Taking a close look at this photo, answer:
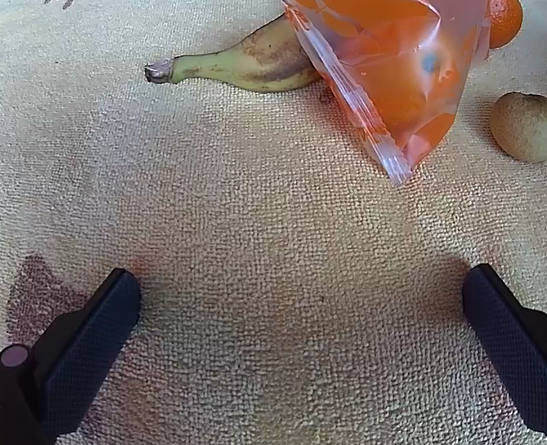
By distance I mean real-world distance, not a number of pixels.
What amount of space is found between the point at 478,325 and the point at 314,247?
5.3 cm

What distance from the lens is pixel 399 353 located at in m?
0.101

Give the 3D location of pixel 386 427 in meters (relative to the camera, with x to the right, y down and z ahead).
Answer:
(0.028, 0.055, 0.092)

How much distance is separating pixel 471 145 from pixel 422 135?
0.026 metres

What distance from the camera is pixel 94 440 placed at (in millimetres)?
94

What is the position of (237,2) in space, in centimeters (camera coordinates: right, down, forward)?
(-1.9, -10.8, 17.5)

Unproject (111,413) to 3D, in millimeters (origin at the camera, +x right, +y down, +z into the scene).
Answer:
(-46, 56, 98)

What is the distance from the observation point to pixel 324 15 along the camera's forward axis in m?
0.095

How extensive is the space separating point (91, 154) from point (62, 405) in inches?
3.90

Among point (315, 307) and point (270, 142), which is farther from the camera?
point (270, 142)

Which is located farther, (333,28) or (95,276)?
(95,276)

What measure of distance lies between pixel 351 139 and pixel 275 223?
41 millimetres

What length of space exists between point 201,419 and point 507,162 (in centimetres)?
12.9

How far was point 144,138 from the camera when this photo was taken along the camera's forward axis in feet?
0.461

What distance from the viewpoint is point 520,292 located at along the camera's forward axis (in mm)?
103

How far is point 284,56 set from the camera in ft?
0.436

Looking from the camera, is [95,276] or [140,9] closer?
[95,276]

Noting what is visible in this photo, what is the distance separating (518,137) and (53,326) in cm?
14.8

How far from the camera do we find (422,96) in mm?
104

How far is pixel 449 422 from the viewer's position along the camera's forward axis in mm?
90

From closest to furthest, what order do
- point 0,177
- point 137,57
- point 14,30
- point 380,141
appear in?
point 380,141 → point 0,177 → point 137,57 → point 14,30

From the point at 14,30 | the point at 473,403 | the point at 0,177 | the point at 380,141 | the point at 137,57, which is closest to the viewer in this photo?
the point at 473,403

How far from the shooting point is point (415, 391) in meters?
0.096
